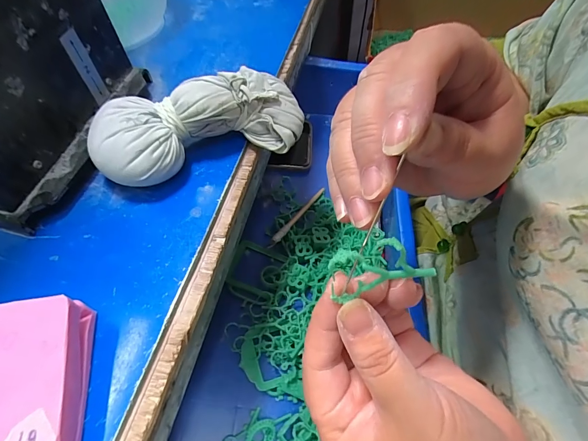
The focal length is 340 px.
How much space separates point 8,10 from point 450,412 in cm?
28.0

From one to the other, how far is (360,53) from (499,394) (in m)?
0.78

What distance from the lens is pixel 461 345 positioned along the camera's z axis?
0.26m

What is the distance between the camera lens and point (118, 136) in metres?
0.21

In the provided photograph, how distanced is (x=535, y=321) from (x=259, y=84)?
0.22 m

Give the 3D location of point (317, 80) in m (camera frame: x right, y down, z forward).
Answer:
(0.028, -0.171, 0.418)

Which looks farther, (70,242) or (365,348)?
(70,242)

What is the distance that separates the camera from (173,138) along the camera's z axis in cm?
22.3

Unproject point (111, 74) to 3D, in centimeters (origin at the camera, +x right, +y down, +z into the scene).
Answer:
(-13.9, -11.1, 26.0)

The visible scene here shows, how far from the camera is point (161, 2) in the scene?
0.34 meters

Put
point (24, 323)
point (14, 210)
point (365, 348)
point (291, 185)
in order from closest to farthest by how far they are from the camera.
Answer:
1. point (365, 348)
2. point (24, 323)
3. point (14, 210)
4. point (291, 185)

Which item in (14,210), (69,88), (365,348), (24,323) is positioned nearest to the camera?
(365,348)

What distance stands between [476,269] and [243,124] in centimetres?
21.4

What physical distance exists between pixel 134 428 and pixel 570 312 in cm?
22.0

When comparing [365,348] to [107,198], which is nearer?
[365,348]

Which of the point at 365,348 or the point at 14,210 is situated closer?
the point at 365,348

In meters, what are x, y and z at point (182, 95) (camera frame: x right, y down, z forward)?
(-0.071, -0.079, 0.218)

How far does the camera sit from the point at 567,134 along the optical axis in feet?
0.63

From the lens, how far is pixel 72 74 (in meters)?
0.23

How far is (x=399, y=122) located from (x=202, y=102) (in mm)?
148

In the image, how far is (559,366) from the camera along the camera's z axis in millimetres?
176

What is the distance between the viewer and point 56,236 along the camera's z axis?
8.56 inches

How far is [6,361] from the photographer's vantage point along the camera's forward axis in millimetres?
152
